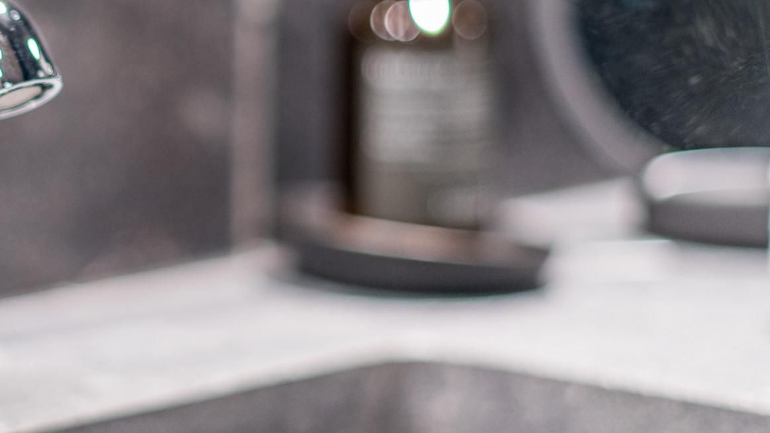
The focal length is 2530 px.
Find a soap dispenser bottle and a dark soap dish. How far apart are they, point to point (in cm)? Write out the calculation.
Soap dispenser bottle: at (419, 75), depth ≈ 109.6 cm
Dark soap dish: at (399, 251), depth ≈ 106.6 cm
Offset across the image ≈ 7.5 cm
Depth offset = 109.6 - 106.6 = 3.0 cm
Straight-line distance = sqrt(offset across the image^2 + depth offset^2) = sqrt(7.5^2 + 3.0^2) = 8.1 cm
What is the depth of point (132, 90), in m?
1.083
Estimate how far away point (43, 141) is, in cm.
104.7
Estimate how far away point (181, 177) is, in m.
1.115
